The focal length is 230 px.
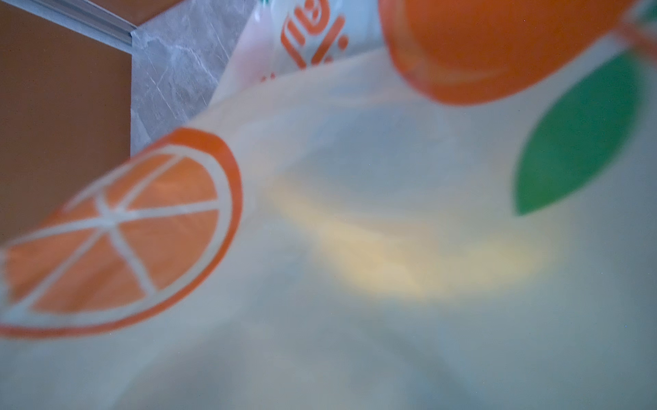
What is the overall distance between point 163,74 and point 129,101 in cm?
18.8

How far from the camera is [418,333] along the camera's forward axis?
0.140 metres

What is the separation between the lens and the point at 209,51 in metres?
0.319

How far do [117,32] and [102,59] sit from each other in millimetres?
58

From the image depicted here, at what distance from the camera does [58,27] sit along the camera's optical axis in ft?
1.318

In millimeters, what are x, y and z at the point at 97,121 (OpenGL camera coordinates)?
(-443, 143, -456)

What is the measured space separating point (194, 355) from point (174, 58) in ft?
1.310

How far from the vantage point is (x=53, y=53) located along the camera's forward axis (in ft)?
1.312

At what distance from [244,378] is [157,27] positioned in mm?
506

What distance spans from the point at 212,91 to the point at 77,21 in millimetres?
342

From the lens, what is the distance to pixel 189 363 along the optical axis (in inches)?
6.35

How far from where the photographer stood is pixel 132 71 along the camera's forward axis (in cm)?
44.1

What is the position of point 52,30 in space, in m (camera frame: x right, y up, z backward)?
(-0.463, 0.272, -0.397)

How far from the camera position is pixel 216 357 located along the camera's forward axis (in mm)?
71

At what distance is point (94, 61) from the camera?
445 millimetres

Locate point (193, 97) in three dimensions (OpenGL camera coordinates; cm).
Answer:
(-18.8, 14.1, -34.1)

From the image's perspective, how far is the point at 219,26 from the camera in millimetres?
307
